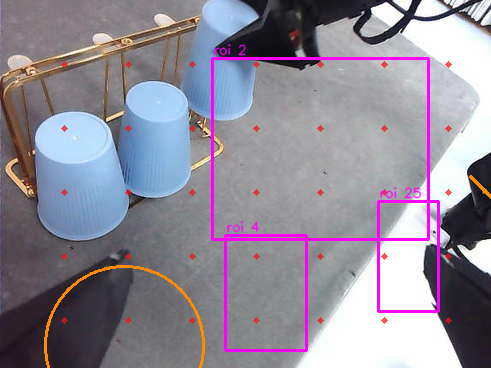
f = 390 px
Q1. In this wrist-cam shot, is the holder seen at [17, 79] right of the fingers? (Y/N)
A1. N

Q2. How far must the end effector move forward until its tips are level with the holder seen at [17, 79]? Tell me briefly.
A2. Something like 20.7 cm.

